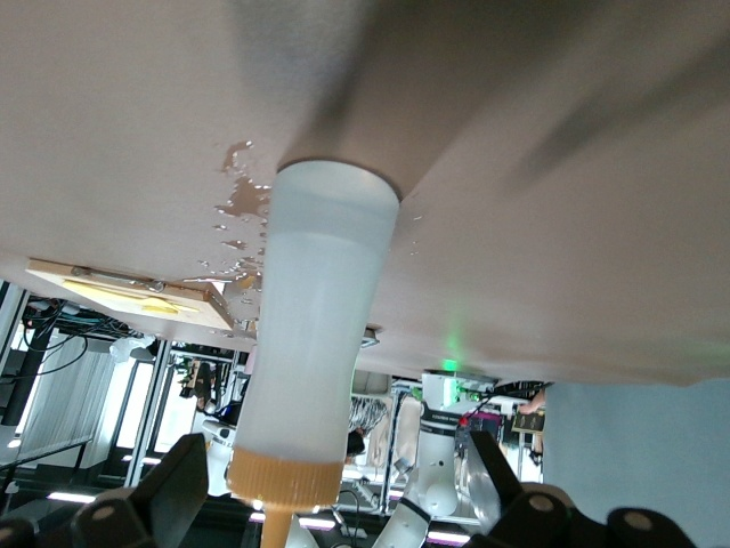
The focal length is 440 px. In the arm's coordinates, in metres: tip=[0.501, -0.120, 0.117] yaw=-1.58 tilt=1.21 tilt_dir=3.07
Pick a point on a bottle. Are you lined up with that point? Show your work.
Bottle: at (321, 344)
Going straight down, the gripper lands at: (387, 140)
Offset right in the picture ≈ -0.016 m
Offset up in the picture ≈ -0.031 m
Picture right, in the arm's axes = (cos(yaw), sin(yaw)) = (cos(-1.58), sin(-1.58)) = (-0.009, -1.000)
Picture up, in the arm's axes = (-sin(yaw), cos(yaw)) = (1.000, -0.009)
Move = offset right × picture right + offset up × picture up = -0.016 × (-0.009, -1.000) + (-0.031) × (1.000, -0.009) = (-0.031, 0.016) m
Target = tip + move = (0.501, -0.120) + (-0.031, 0.016) = (0.470, -0.104) m
Length of the move = √((-0.031)² + 0.016²) = 0.035 m
Lined up (within 0.02 m)? 0.035 ≥ 0.02, so no
